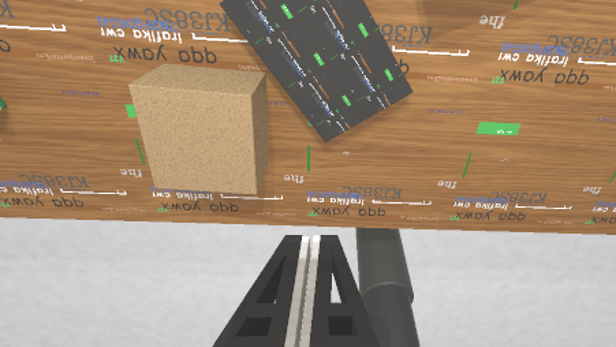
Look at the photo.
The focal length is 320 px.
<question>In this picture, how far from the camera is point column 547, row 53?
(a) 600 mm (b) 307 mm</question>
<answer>b</answer>
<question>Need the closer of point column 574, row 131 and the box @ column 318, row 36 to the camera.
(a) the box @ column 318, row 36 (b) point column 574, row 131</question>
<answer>a</answer>
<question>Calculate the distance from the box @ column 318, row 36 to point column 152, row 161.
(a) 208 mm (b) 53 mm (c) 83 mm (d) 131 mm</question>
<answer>a</answer>
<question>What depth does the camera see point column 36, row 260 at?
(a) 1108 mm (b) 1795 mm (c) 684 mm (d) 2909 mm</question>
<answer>b</answer>
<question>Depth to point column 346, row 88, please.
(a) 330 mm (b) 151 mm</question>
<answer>a</answer>
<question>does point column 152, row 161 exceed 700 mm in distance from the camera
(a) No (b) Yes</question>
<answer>a</answer>
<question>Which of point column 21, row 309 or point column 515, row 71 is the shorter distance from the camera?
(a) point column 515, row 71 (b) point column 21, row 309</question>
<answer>a</answer>
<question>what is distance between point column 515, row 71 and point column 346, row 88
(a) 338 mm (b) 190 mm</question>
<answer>b</answer>
